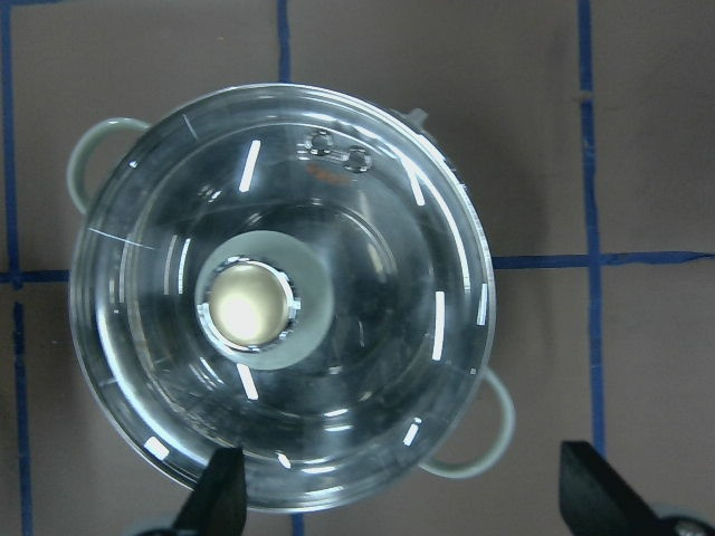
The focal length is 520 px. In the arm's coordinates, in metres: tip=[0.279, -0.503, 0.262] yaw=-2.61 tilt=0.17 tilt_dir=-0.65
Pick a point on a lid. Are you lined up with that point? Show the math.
Lid: pixel (282, 290)
Going straight down, the gripper lands at: (398, 369)
Offset right in the picture ≈ -0.051 m
Offset up in the picture ≈ 0.052 m
Picture right, in the arm's axes = (cos(yaw), sin(yaw)) = (cos(-2.61), sin(-2.61)) = (-0.862, -0.507)
Picture up, in the arm's axes = (-sin(yaw), cos(yaw)) = (0.507, -0.862)
Move = offset right × picture right + offset up × picture up = -0.051 × (-0.862, -0.507) + 0.052 × (0.507, -0.862) = (0.070, -0.019) m
Goal = tip + move = (0.279, -0.503) + (0.070, -0.019) = (0.349, -0.522) m
Length of the move = √(0.070² + (-0.019)²) = 0.073 m
Lined up (within 0.02 m)? 0.073 ≥ 0.02, so no
